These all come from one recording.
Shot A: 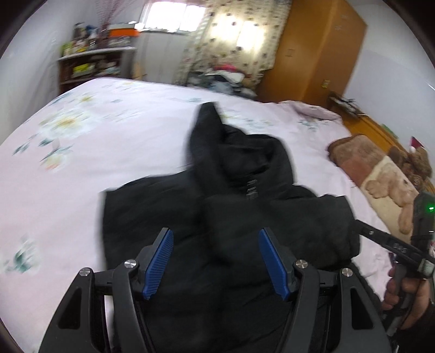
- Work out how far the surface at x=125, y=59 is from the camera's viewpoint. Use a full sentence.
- The distance between the lens and the surface at x=125, y=59 is 0.943 metres.
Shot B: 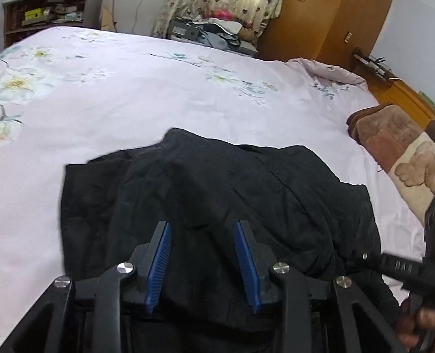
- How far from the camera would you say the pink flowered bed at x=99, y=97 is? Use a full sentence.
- The pink flowered bed at x=99, y=97 is at a depth of 0.352 metres.
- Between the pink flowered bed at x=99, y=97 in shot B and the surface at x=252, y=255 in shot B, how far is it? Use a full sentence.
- Between the surface at x=252, y=255 in shot B and the pink flowered bed at x=99, y=97 in shot B, the distance is 0.404 metres.
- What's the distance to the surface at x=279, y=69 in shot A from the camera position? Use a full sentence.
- The estimated depth of the surface at x=279, y=69 in shot A from the camera is 1.249 metres.
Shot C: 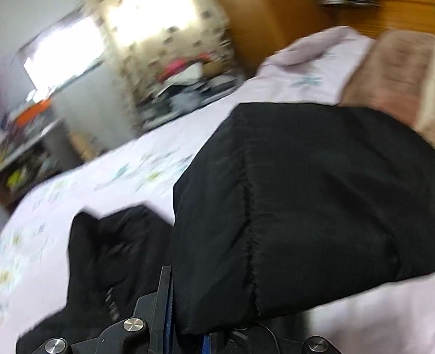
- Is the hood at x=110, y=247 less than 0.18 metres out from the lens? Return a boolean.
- false
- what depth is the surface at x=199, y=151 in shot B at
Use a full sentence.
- The surface at x=199, y=151 in shot B lies at roughly 0.231 metres from the camera.
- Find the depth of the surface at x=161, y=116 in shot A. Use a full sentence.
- The estimated depth of the surface at x=161, y=116 in shot A from the camera is 0.468 metres.
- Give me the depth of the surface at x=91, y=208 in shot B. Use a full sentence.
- The depth of the surface at x=91, y=208 in shot B is 0.171 metres.
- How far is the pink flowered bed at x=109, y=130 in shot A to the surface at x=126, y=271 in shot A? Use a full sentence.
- The real-world distance between the pink flowered bed at x=109, y=130 in shot A and the surface at x=126, y=271 in shot A is approximately 0.391 metres.
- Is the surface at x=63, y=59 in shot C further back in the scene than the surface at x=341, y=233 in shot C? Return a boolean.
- true
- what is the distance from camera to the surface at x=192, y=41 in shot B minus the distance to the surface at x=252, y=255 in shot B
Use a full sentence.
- With the surface at x=252, y=255 in shot B set to zero depth, the surface at x=192, y=41 in shot B sits at 1.192 metres.
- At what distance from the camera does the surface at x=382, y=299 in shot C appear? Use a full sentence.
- The estimated depth of the surface at x=382, y=299 in shot C from the camera is 0.246 metres.
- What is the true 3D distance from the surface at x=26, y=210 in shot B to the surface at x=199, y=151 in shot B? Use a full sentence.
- Measured point to point, the surface at x=26, y=210 in shot B and the surface at x=199, y=151 in shot B are 0.216 metres apart.
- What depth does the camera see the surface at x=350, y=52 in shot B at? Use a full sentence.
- By my estimate, the surface at x=350, y=52 in shot B is 1.091 metres from the camera.
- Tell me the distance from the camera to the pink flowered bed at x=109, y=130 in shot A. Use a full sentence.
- The distance from the camera to the pink flowered bed at x=109, y=130 in shot A comes out to 0.335 metres.
